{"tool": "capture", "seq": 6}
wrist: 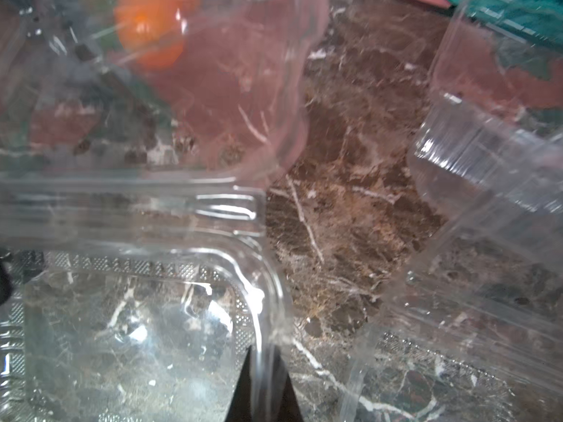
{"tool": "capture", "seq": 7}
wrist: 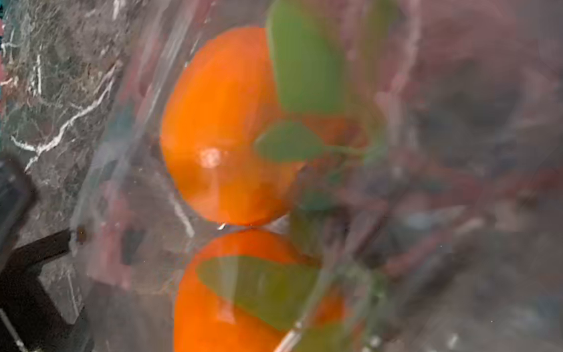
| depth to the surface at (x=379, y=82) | 17.3 centimeters |
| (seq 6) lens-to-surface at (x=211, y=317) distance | 22.1 centimeters |
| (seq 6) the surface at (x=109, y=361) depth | 20.8 centimeters |
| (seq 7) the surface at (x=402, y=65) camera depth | 16.9 centimeters |
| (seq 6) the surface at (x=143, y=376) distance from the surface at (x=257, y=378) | 19.6 centimeters |
